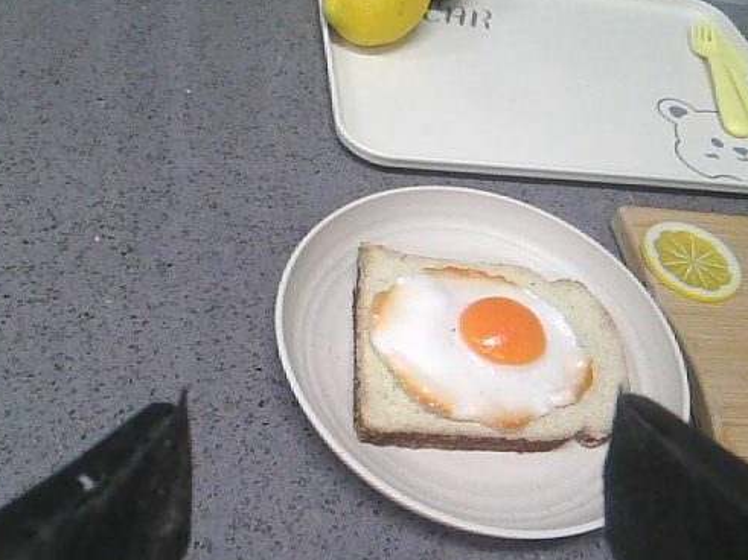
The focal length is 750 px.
how far the lemon at [687, 256] from the egg-topped sandwich at [480, 355]
about 16.7 cm
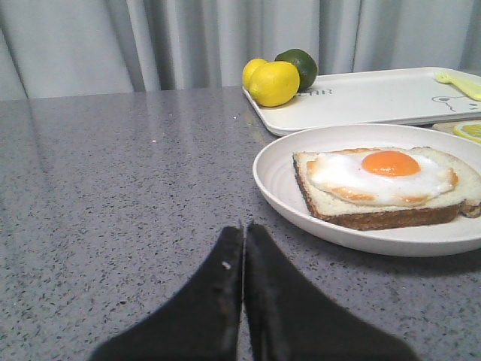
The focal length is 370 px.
how far the lemon at [274, 82] from the plate at [400, 242]
about 34.9 cm
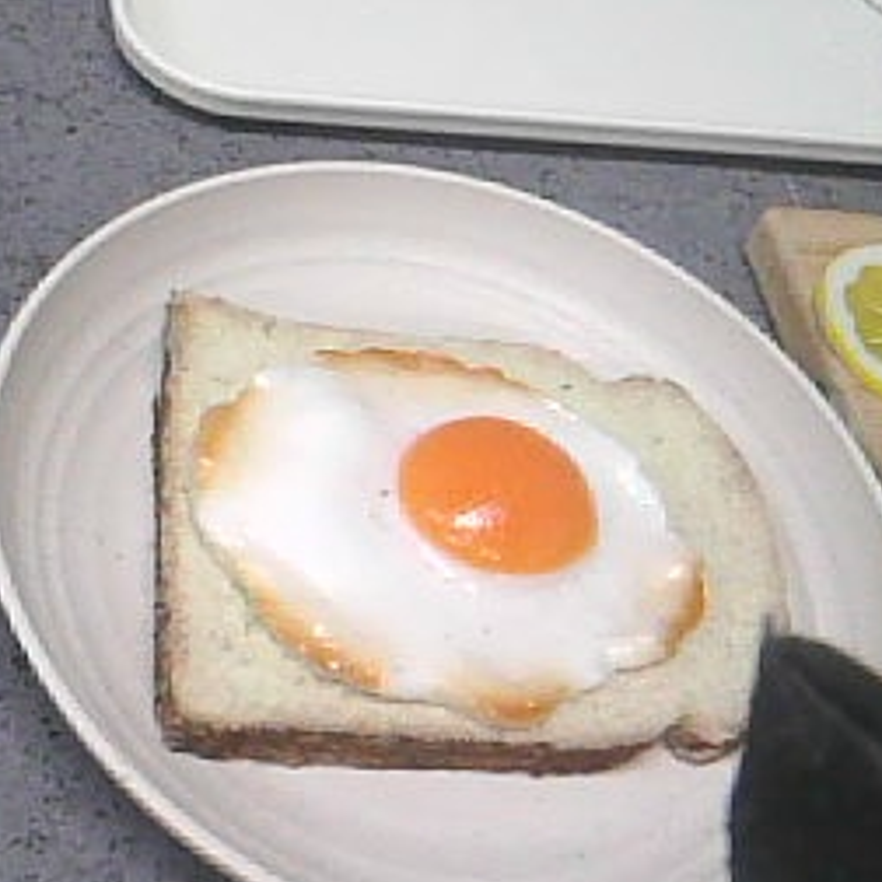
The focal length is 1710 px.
how far the plate at [463, 869] from the egg-topped sandwich at [446, 554]
about 6.0 cm
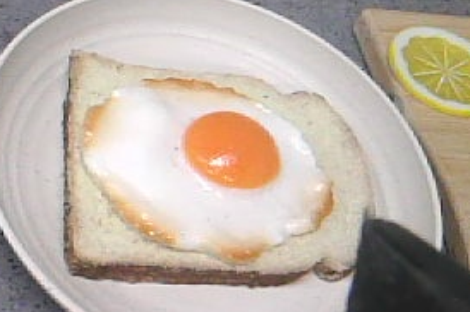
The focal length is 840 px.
how far the egg-topped sandwich at [208, 179] from the lemon at [438, 64]
about 16.6 cm
